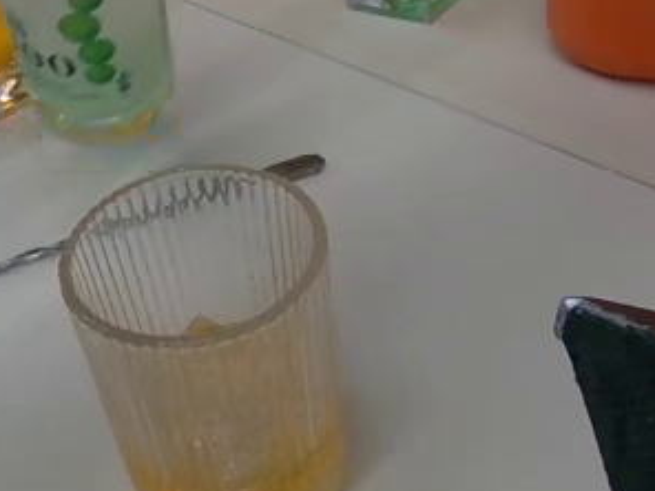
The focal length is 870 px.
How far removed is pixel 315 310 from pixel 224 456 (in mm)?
46

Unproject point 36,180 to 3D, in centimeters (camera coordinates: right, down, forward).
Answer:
(-13.8, -3.1, 39.7)

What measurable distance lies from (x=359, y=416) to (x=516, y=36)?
258 millimetres

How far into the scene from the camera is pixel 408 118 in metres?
0.419

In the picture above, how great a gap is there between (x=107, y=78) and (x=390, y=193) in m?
0.132

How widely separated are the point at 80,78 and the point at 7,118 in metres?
0.094

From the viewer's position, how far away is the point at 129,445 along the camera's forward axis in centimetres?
23.1

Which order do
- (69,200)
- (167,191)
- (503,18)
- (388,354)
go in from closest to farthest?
(167,191), (388,354), (69,200), (503,18)

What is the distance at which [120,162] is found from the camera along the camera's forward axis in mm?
404

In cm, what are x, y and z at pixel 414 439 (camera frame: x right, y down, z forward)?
(2.7, 6.2, 28.3)

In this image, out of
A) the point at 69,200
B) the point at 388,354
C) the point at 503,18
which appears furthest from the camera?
the point at 503,18

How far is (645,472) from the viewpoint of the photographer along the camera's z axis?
0.092 meters

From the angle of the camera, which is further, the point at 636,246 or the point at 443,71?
the point at 443,71

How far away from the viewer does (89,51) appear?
0.360m

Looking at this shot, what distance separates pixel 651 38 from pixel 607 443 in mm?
340

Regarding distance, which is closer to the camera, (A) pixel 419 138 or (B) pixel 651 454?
(B) pixel 651 454

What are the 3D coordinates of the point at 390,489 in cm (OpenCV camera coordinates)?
(1.9, 7.5, 27.0)

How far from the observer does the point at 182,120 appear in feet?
1.405

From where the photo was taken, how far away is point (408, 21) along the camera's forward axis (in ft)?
1.599

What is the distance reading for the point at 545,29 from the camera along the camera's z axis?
470 millimetres

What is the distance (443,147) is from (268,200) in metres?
0.181

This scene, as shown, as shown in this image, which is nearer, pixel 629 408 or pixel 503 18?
pixel 629 408

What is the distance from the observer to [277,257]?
9.37 inches
